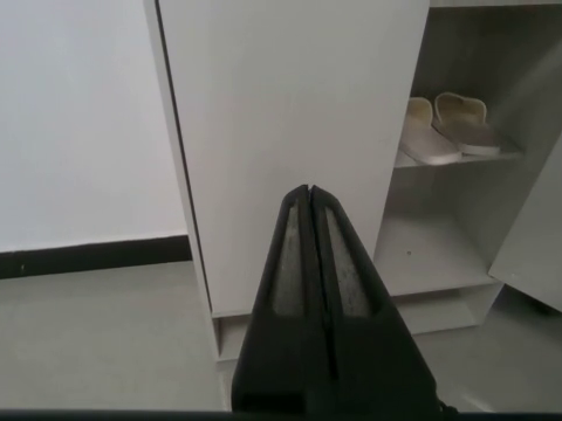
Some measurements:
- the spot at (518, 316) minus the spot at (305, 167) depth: 302 millimetres
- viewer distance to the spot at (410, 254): 728 millimetres
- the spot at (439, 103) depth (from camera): 648 millimetres
